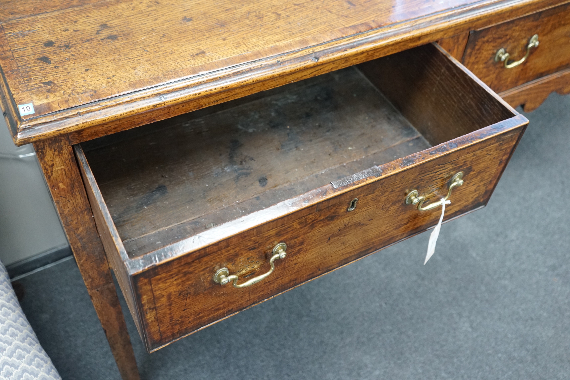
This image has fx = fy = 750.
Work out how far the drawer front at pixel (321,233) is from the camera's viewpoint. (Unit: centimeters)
88.3 centimeters.

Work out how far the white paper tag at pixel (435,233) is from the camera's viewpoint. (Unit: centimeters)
96.8 centimeters.

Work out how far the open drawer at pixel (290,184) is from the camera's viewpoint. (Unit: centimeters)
103.4 centimeters.

